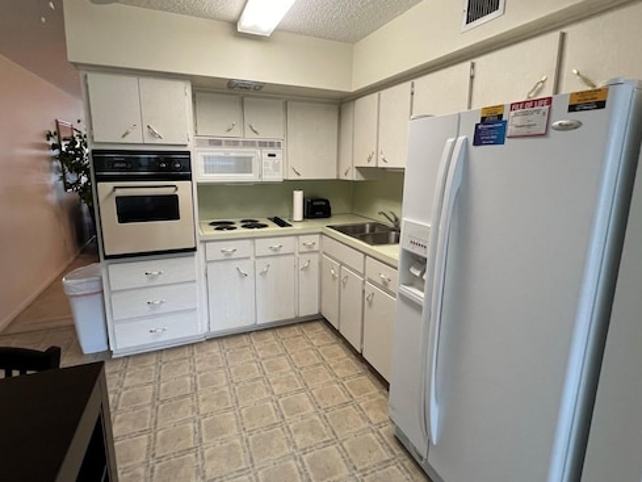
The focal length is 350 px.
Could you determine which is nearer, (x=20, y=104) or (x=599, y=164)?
(x=599, y=164)

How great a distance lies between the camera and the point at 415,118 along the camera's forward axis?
162 centimetres

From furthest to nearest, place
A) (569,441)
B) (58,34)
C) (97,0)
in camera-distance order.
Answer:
(58,34), (97,0), (569,441)

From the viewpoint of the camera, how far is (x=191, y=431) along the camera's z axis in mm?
2039

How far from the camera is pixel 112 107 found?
93.4 inches

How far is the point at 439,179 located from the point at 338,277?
1.60 meters

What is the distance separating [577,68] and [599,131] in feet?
2.39

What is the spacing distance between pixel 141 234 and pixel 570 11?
108 inches

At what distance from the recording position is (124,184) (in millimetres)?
2470

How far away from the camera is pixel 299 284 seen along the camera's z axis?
3156 millimetres

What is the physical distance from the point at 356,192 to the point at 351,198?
0.37ft

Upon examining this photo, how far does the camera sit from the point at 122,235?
8.28 feet

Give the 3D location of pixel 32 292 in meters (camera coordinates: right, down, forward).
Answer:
(-3.09, 0.54, 3.82)

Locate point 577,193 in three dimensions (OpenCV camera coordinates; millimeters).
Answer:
(722, -135, 972)

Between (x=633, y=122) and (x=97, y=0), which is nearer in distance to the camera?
(x=633, y=122)

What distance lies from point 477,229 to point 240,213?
101 inches

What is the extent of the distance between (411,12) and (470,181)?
152 cm

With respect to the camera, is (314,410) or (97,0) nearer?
(97,0)

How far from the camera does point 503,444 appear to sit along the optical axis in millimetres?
1261

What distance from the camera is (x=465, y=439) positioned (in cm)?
143

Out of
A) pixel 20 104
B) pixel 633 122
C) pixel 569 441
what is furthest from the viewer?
pixel 20 104

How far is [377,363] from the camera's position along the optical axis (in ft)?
7.89

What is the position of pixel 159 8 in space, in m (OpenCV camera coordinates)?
(-1.07, -1.54, 2.27)
